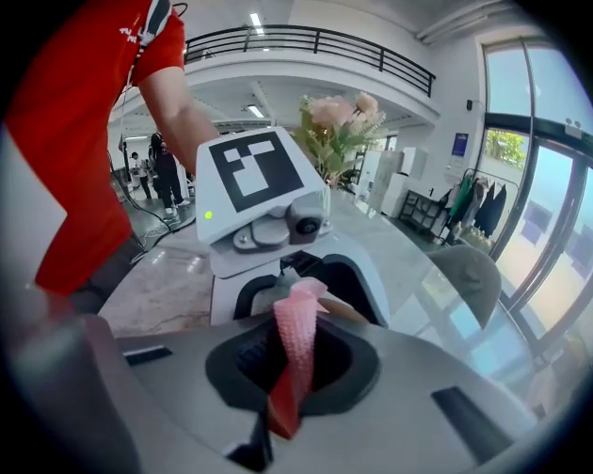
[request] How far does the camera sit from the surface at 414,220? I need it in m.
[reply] Close to 2.501 meters.
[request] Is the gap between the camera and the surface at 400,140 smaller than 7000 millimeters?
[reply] Yes.
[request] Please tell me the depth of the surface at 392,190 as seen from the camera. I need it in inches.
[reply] Its depth is about 111.6 inches.
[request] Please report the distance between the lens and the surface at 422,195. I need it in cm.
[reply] The camera is 228.7 centimeters from the surface at 422,195.
